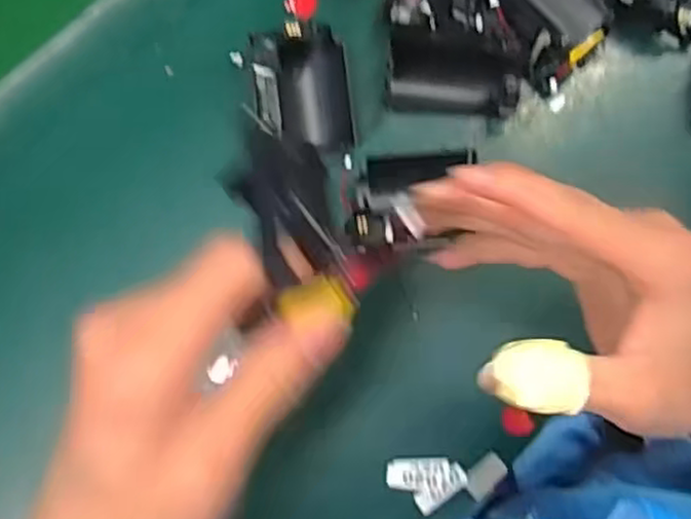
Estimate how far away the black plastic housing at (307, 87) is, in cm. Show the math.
Edges: (319, 22), (319, 152)
Actual span ≈ 7.4 cm
Span in pixels = 152 − 22 = 130 px
Focal length ≈ 730 px
Depth = focal length × actual span / span in pixels = 730 × 7.4 / 130 = 41.6 cm
